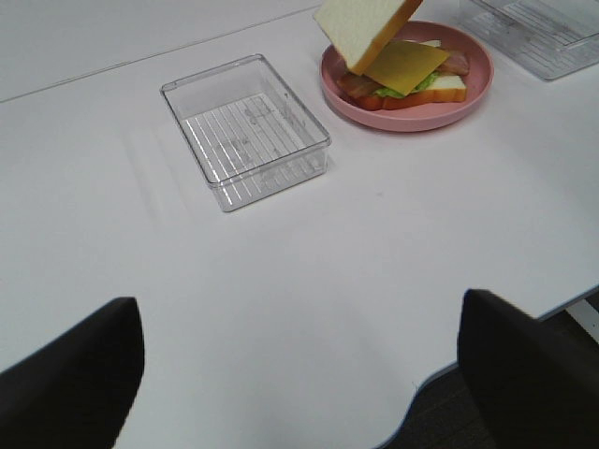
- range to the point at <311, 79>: 61.6 cm
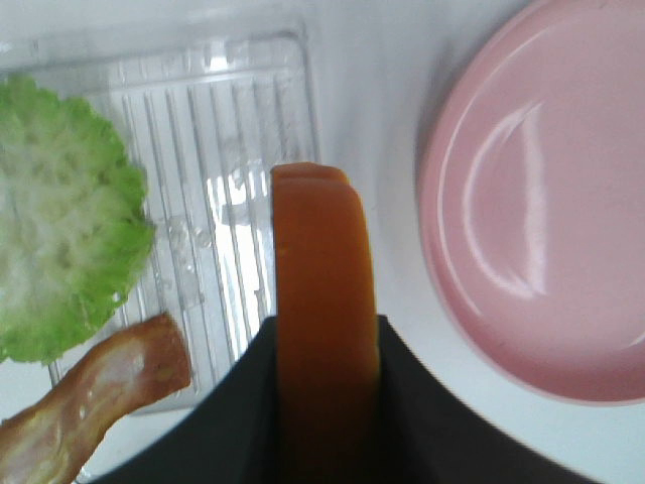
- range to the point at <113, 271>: 24.3 cm
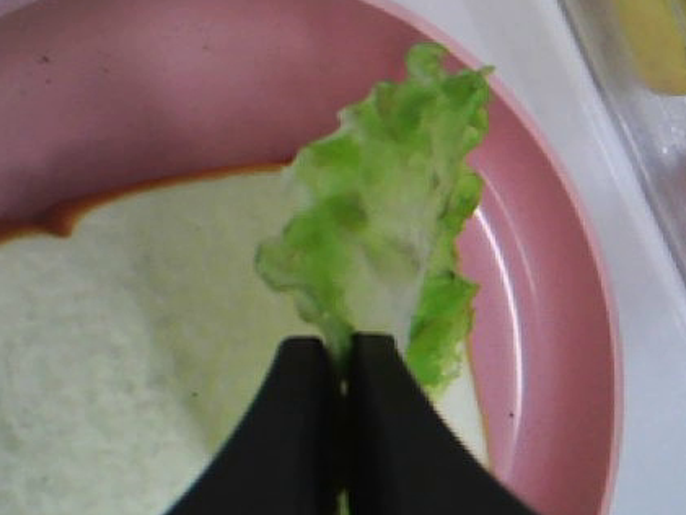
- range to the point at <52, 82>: 18.8 cm
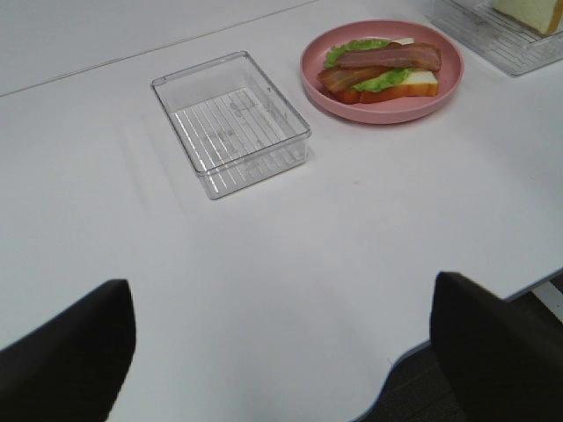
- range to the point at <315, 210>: 45.5 cm
